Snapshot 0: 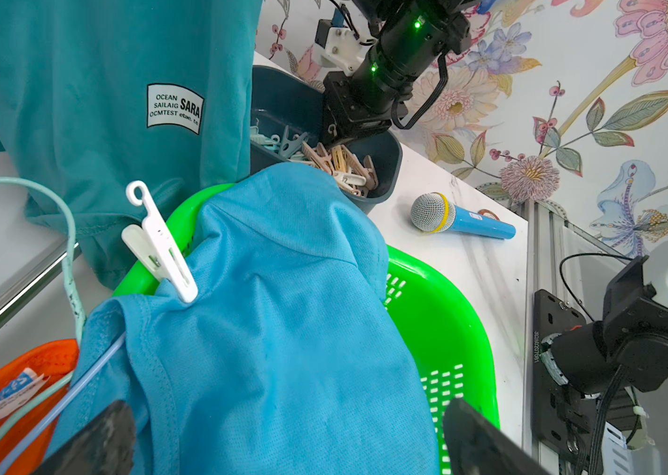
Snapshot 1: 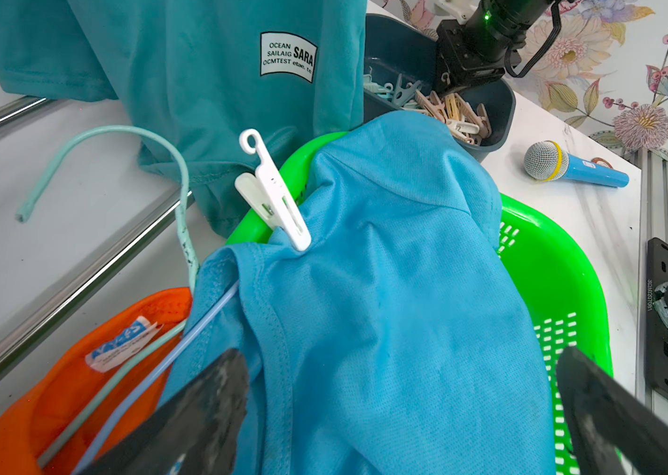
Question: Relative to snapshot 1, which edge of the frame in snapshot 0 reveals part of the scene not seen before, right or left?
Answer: right

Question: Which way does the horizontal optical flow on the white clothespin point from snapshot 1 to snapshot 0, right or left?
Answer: left

